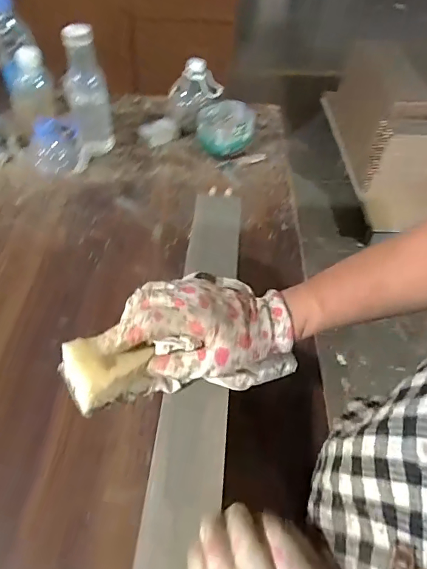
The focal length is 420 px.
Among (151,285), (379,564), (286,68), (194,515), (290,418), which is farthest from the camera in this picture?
(286,68)

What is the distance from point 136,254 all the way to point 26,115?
34.3 centimetres

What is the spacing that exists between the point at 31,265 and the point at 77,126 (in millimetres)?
283

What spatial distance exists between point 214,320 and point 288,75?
265.0cm

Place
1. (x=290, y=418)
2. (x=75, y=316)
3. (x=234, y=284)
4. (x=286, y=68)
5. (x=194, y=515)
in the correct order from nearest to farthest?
(x=194, y=515)
(x=234, y=284)
(x=290, y=418)
(x=75, y=316)
(x=286, y=68)

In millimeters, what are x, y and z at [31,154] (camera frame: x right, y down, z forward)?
(-320, -228, 728)

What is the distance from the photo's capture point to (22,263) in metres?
0.602

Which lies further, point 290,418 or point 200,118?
point 200,118

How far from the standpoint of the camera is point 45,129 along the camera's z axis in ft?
2.354

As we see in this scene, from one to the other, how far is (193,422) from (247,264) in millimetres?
313

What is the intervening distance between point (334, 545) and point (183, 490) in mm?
111

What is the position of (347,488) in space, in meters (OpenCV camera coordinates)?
(0.091, 0.138, 0.294)

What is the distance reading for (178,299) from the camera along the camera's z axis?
0.336 m

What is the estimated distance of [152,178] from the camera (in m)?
0.744

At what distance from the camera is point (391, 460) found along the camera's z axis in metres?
0.260

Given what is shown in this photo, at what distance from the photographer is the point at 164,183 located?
0.732m

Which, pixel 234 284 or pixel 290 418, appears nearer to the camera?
pixel 234 284

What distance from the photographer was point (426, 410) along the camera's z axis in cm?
24.2

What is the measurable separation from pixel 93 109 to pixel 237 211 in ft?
1.258

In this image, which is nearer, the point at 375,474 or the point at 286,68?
the point at 375,474

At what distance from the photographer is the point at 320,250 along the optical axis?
5.755 feet

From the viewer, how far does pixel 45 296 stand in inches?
23.13

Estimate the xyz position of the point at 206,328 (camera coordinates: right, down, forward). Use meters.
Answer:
(-0.006, 0.034, 0.328)
